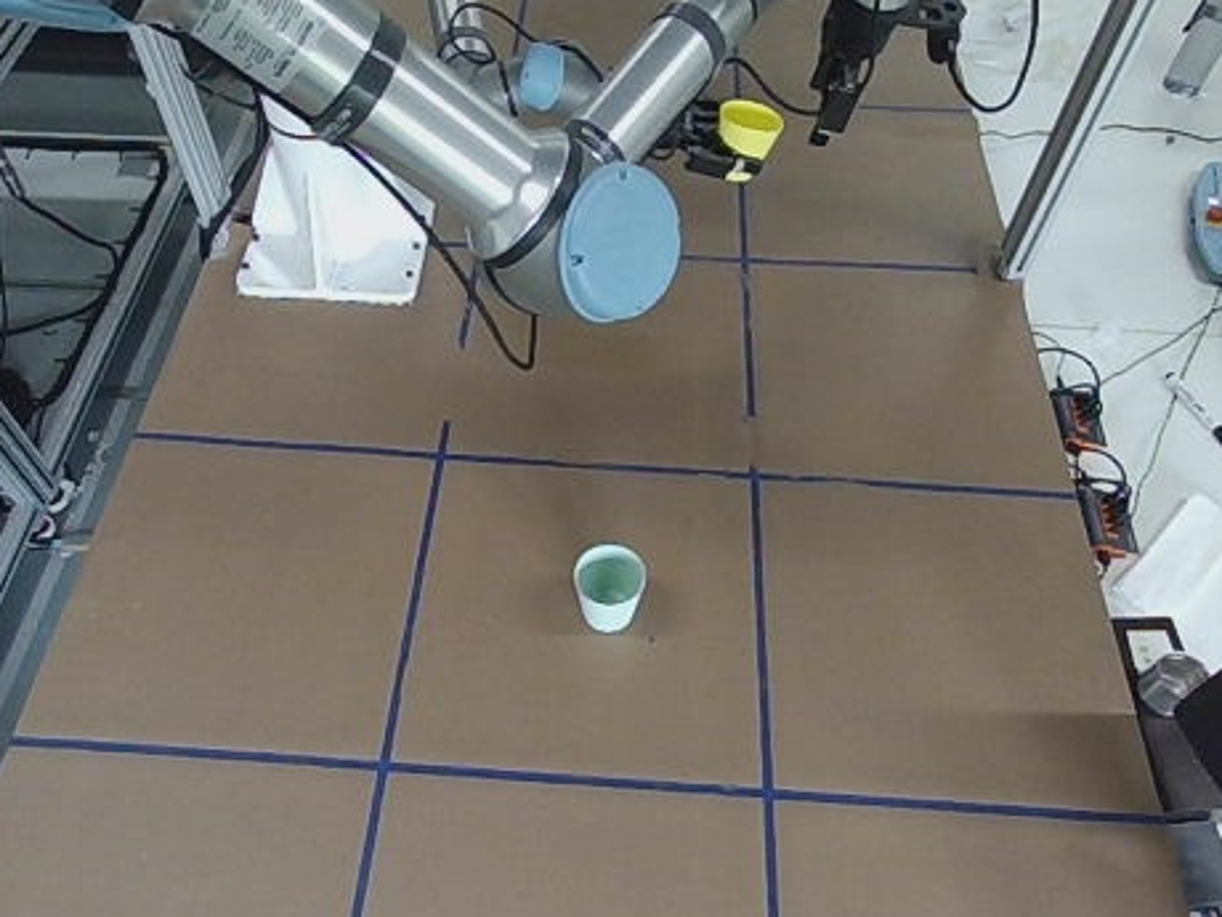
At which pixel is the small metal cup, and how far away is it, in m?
(1164, 687), 1.083 m
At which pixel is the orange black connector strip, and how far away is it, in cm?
(1106, 509), 128.7 cm
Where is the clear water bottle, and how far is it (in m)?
(1218, 17), 1.803 m
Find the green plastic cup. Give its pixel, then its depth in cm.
(609, 578), 111.8 cm
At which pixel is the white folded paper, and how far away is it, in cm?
(1188, 559), 127.1 cm
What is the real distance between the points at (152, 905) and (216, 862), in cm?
6.6
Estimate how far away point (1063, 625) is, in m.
1.117
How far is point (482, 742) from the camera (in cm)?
103.7
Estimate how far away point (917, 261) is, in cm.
146.5
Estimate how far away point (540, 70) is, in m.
1.214
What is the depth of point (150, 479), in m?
1.230
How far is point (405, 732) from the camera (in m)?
1.046
